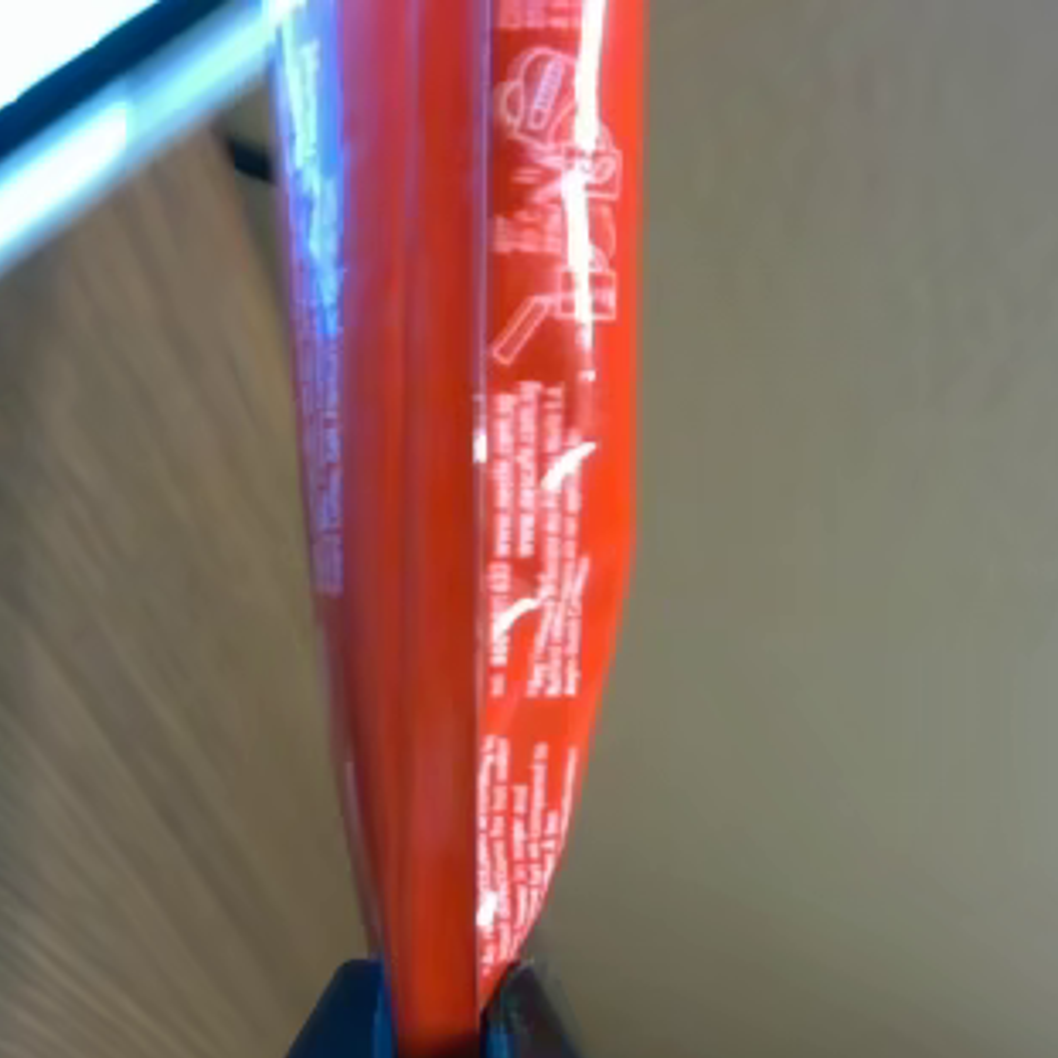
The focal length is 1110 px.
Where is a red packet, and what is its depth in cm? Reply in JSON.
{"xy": [457, 100], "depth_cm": 6.8}
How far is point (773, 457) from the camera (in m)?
0.235
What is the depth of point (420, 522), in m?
0.074
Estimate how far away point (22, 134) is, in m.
0.103
